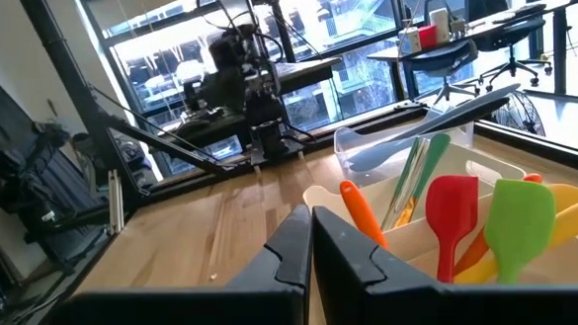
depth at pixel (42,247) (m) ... 2.565
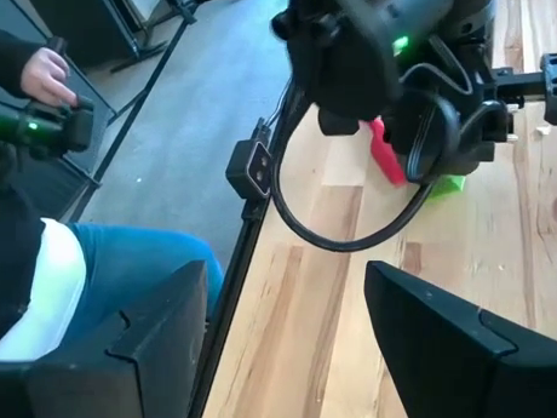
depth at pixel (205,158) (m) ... 1.720
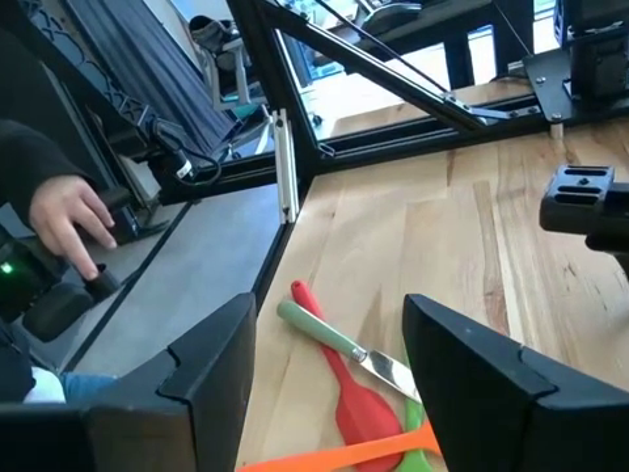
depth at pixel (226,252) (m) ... 2.088
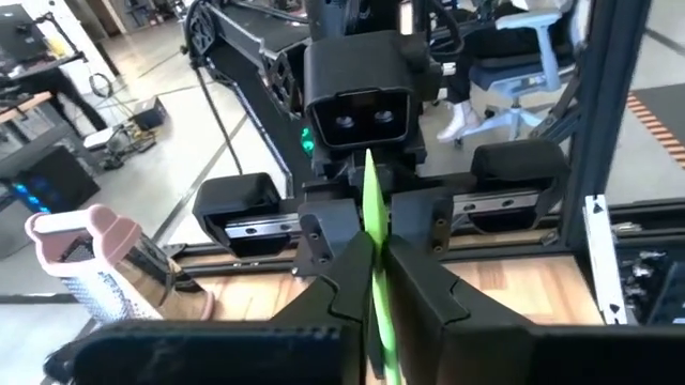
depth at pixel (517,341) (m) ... 0.037
